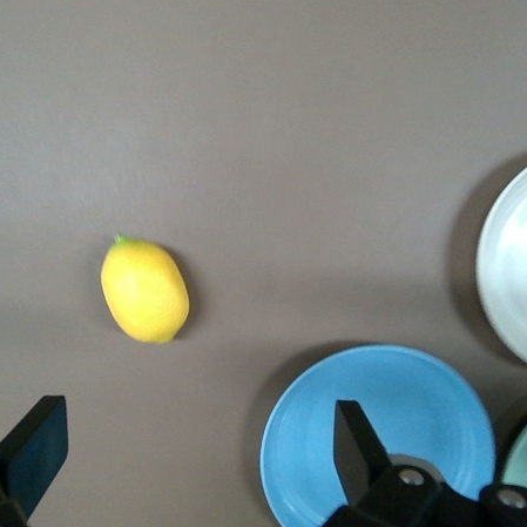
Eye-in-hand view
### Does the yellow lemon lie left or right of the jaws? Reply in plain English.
The lateral correction needed for the yellow lemon is to the left.

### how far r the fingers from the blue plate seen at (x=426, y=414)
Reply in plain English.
The Euclidean distance from the gripper fingertips to the blue plate seen at (x=426, y=414) is 31.0 cm.

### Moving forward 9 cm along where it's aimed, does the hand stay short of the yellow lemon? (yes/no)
yes

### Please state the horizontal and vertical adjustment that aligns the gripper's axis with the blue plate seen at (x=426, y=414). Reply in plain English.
In the gripper frame, pointing the fingers straight at the blue plate seen at (x=426, y=414) calls for a shift of 18.4 cm to the right and 10.4 cm down.

